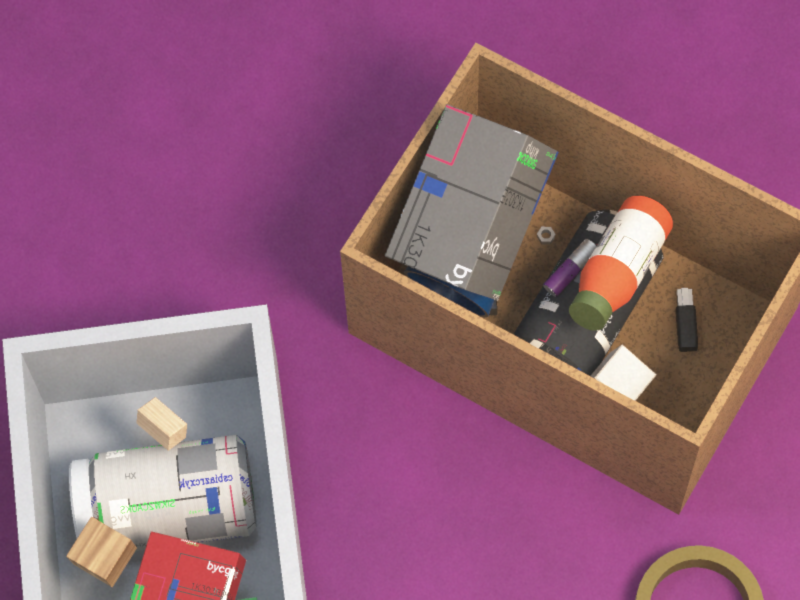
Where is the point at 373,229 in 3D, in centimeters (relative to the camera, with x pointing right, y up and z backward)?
(-2.0, 5.3, -186.0)

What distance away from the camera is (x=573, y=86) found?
2.07 m

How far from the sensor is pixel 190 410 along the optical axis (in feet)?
6.45

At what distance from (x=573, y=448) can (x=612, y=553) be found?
86mm

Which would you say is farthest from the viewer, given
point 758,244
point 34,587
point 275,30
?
point 275,30

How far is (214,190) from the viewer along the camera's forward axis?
2.04 metres

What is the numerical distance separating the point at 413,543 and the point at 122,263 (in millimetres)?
334

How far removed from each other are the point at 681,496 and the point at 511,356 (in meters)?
0.18

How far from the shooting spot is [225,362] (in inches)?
76.24

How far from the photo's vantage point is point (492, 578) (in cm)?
191.4

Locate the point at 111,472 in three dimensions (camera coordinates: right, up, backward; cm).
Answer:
(-21.7, -13.0, -186.8)

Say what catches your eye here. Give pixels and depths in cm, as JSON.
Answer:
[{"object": "block", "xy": [161, 423], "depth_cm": 187.4}, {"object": "cube", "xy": [101, 551], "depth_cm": 182.2}]

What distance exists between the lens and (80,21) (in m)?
2.10

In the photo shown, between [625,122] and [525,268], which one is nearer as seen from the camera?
[625,122]

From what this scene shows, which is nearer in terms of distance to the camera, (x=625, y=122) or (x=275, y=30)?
(x=625, y=122)

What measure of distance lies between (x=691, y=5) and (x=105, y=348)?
1.936 feet

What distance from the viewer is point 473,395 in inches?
76.87

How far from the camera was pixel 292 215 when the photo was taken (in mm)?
2029
